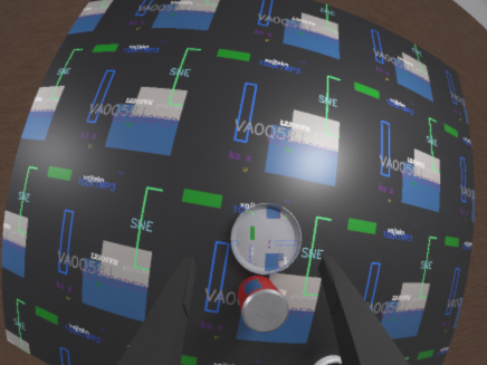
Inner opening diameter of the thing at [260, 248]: 13 cm
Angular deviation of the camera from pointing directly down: 11 degrees
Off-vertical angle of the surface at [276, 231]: 90 degrees
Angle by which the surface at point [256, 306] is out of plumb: 90 degrees
